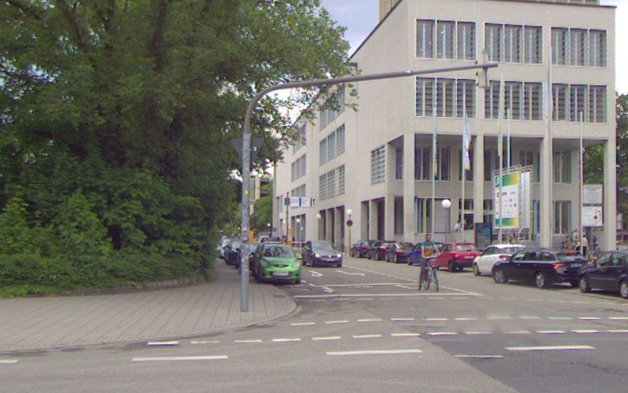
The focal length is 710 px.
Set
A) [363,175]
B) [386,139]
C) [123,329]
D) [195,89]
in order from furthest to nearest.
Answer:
[363,175] > [386,139] > [195,89] > [123,329]

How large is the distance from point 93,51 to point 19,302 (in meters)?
10.4

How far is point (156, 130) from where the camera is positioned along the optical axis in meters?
26.4

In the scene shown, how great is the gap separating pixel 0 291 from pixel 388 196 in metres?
43.0

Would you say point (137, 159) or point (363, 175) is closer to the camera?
point (137, 159)

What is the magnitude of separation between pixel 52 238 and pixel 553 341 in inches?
585

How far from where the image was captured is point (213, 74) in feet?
73.1

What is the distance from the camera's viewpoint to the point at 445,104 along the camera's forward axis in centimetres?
5396

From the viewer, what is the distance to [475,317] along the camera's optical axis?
568 inches

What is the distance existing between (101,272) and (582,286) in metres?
15.9

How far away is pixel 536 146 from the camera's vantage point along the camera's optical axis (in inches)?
2184

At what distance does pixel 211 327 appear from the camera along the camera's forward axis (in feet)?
43.3

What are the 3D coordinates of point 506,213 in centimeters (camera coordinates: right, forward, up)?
(1083, 4005, -93)

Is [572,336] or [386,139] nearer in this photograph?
[572,336]

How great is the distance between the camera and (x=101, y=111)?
2439 centimetres

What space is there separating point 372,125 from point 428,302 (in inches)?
1779

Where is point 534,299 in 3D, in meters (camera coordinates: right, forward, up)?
(5.87, 18.87, -2.64)

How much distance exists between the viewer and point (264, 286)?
23392 millimetres

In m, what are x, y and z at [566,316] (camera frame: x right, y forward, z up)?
(5.18, 14.57, -2.37)

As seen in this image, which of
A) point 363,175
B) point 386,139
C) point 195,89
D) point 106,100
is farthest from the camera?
point 363,175

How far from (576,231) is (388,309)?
37637mm

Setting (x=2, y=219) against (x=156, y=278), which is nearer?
(x=2, y=219)

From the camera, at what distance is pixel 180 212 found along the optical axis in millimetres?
25712
